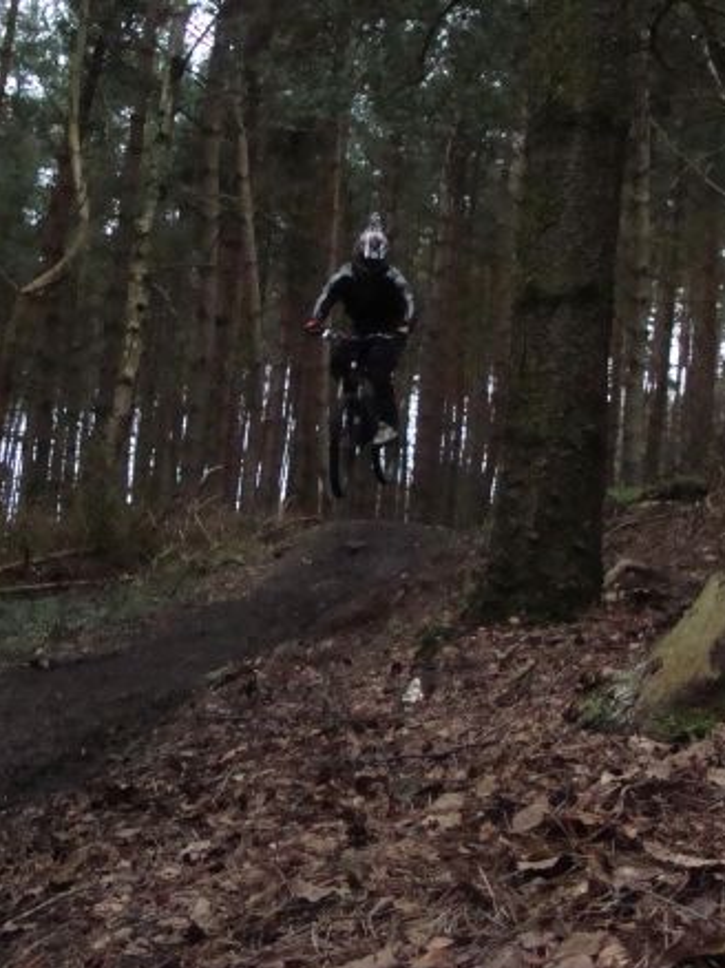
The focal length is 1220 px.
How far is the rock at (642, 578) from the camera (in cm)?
602.0
